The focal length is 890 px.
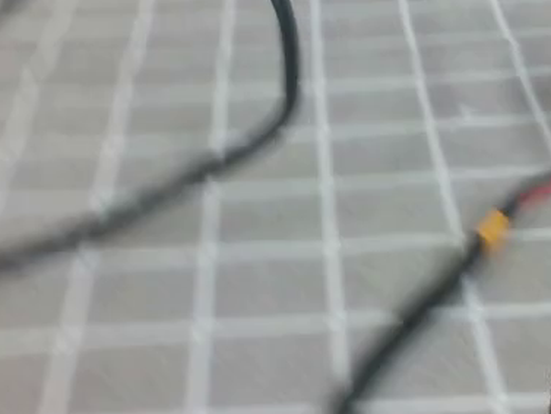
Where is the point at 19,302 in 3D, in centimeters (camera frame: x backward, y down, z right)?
(-33.9, 3.6, -9.7)

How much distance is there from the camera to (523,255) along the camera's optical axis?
32.8 centimetres

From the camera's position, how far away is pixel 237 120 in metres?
0.42

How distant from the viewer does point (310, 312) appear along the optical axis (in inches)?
12.51

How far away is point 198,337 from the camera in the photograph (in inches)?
12.39

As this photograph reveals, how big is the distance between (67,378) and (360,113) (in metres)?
0.19

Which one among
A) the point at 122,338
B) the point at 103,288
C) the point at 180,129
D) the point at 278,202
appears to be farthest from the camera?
the point at 180,129

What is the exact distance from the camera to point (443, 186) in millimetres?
366

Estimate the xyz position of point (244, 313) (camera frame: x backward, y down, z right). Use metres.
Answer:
(-0.321, 0.039, -0.011)

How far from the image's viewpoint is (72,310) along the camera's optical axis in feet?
1.09

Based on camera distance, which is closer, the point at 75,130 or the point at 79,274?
the point at 79,274

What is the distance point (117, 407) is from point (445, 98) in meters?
0.21

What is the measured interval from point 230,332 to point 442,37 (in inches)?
8.84

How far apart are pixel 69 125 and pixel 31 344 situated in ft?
0.47

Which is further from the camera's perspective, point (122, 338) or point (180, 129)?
point (180, 129)

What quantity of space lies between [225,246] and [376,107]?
0.11m

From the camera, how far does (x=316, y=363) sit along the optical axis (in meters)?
0.30

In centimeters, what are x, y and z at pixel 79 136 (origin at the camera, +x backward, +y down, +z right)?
(-42.4, -3.3, -9.3)

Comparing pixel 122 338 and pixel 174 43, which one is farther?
pixel 174 43

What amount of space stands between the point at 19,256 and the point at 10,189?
1.96 inches

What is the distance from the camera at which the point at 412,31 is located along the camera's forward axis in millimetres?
471

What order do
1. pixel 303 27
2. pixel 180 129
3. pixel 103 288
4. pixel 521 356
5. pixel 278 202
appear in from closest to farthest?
pixel 521 356 → pixel 103 288 → pixel 278 202 → pixel 180 129 → pixel 303 27

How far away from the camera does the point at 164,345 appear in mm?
313
